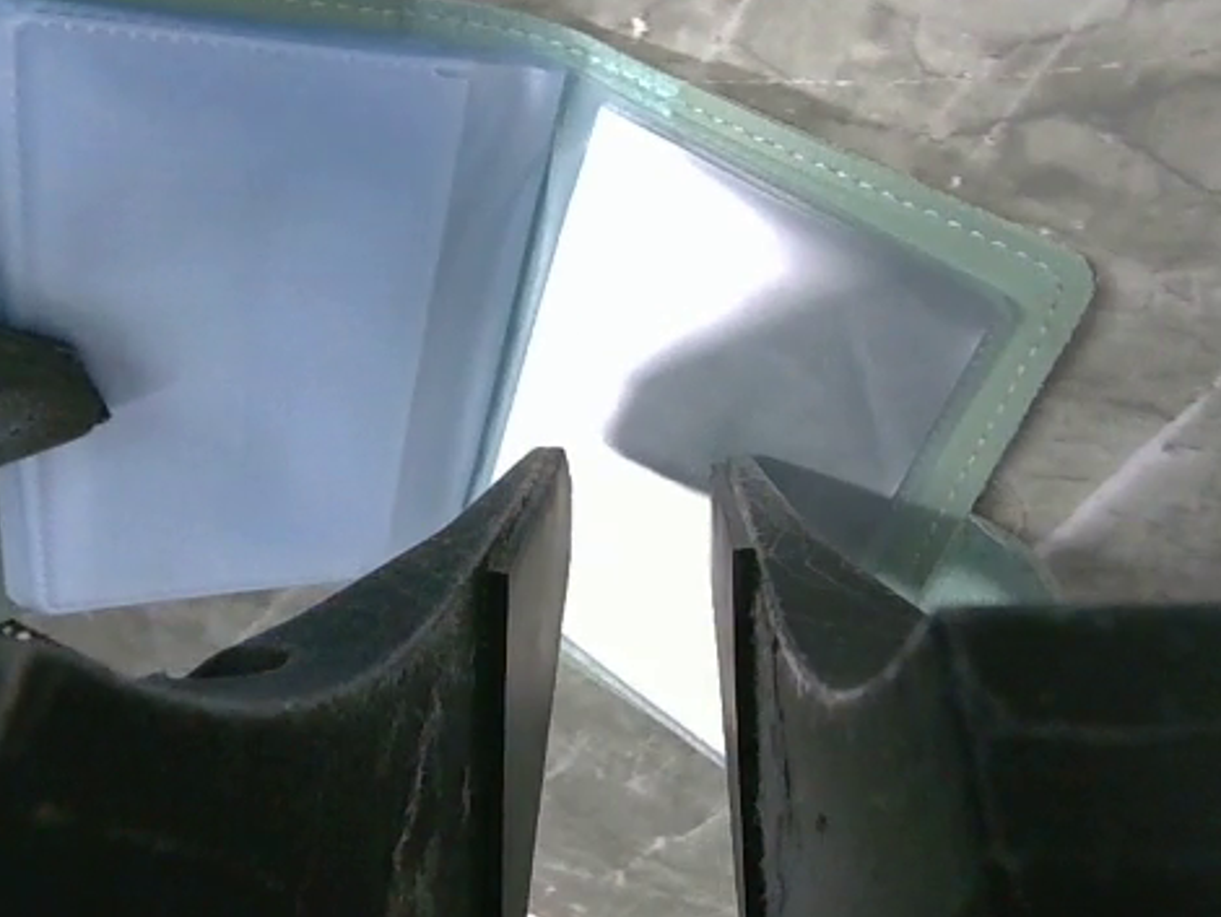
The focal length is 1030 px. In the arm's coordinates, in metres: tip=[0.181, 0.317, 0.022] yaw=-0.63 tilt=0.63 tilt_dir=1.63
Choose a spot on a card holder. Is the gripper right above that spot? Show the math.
Card holder: at (349, 227)
Spot straight below the gripper: (686, 435)
Gap right in the image ≈ -0.040 m
Gap up in the image ≈ 0.034 m
Image right, in the arm's axes = (cos(yaw), sin(yaw)) = (cos(-0.63), sin(-0.63)) = (0.808, -0.589)
Image up, in the arm's axes = (-sin(yaw), cos(yaw)) = (0.589, 0.808)
Move = gap right * image right + gap up * image up = -0.040 * (0.808, -0.589) + 0.034 * (0.589, 0.808) = (-0.012, 0.051) m
Goal = tip + move = (0.181, 0.317) + (-0.012, 0.051) = (0.169, 0.368) m
Distance to move = sqrt((-0.012)^2 + 0.051^2) = 0.052 m
Lined up (within 0.02 m)? 0.052 >= 0.02, so no
